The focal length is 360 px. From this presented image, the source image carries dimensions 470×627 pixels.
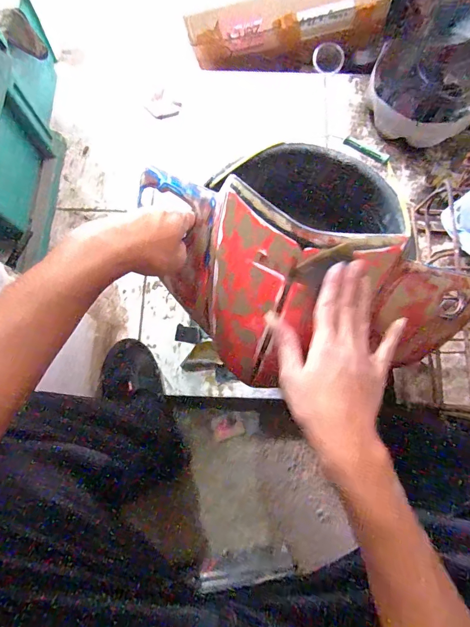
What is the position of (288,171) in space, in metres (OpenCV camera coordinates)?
(0.083, -0.221, 0.564)

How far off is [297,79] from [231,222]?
2.451 ft

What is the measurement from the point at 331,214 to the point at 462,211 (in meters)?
0.216

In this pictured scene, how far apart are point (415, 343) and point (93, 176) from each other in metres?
0.802

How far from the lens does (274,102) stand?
2.985 ft

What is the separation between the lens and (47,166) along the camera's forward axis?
2.696ft

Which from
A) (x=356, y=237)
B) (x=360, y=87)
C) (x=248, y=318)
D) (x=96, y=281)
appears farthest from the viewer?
(x=360, y=87)

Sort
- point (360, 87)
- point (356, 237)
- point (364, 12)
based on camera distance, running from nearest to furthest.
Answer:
point (356, 237) < point (364, 12) < point (360, 87)

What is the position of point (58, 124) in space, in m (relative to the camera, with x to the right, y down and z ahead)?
(-0.436, -0.465, 0.893)

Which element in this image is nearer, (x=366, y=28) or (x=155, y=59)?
(x=366, y=28)

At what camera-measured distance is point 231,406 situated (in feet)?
2.465

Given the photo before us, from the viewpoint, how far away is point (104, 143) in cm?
88.0

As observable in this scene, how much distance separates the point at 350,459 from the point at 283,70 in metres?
0.976

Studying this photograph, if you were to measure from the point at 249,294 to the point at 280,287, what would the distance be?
0.118ft

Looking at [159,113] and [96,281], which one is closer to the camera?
[96,281]

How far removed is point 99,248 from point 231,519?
2.088ft

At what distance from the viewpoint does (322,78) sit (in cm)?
91.6

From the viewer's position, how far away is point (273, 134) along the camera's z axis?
0.879 metres

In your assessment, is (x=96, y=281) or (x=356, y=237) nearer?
(x=96, y=281)

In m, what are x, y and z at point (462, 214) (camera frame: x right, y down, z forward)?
(0.366, -0.160, 0.584)

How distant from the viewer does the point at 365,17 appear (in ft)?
2.726

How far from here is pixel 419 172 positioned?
852 mm

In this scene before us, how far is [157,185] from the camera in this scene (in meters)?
0.427
